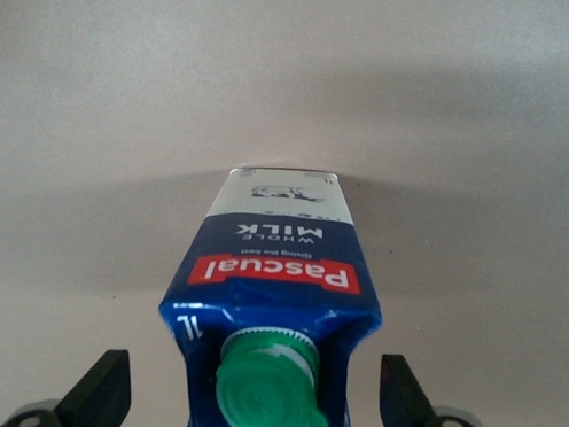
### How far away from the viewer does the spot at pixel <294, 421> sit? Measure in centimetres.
Its depth is about 12.0 centimetres.

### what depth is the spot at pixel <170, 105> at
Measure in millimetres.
It's about 298 millimetres away.

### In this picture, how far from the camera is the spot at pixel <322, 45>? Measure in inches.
I'd estimate 11.3 inches.

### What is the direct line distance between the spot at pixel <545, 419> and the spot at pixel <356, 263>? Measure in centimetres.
Best guess: 32.5 centimetres.

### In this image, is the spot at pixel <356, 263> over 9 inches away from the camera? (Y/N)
N.

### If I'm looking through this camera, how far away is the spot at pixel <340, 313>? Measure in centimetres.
It's roughly 13.0 centimetres from the lens.

